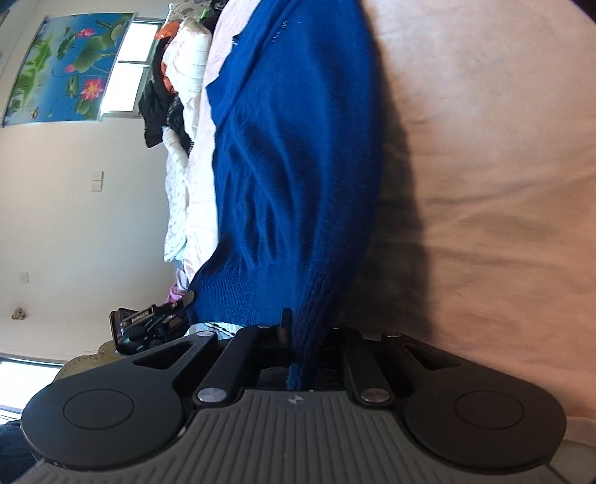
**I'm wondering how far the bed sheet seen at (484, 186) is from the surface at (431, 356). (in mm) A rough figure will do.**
75

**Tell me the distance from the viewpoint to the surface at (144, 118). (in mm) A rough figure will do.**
1206

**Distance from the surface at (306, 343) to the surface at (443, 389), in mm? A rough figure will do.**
53

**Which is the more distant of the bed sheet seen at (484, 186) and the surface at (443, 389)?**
bed sheet seen at (484, 186)

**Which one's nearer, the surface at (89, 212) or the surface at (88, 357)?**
surface at (88, 357)

